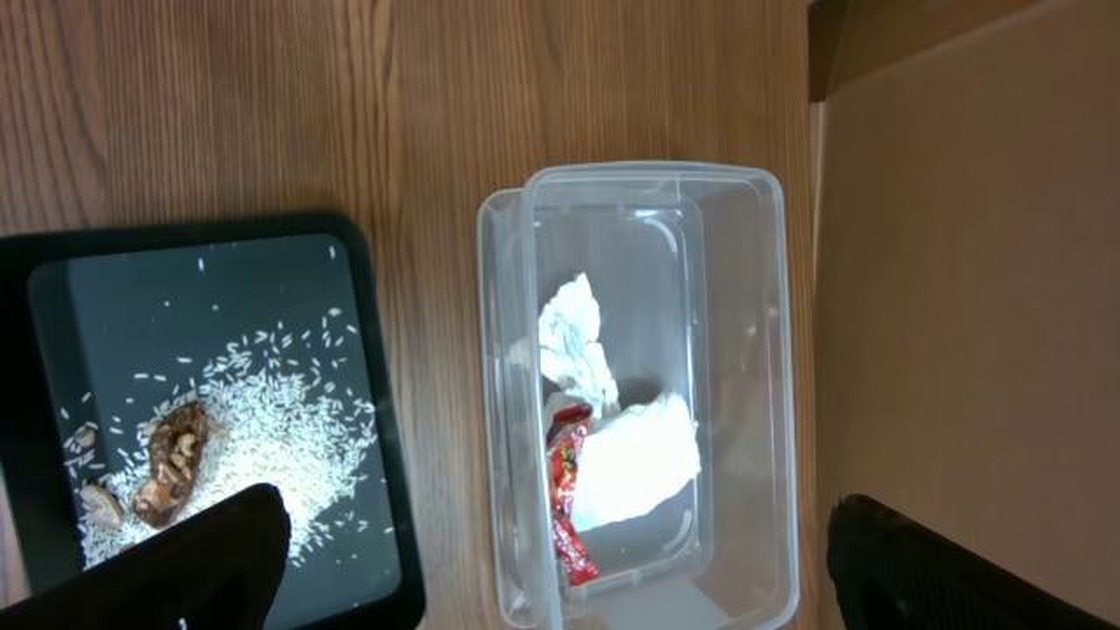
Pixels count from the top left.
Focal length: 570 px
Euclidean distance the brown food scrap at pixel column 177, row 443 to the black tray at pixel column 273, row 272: 4.4 inches
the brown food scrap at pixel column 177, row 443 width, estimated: 1.0 inches
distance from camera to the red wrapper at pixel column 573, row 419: 14.9 inches
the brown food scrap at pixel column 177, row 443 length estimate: 2.8 inches
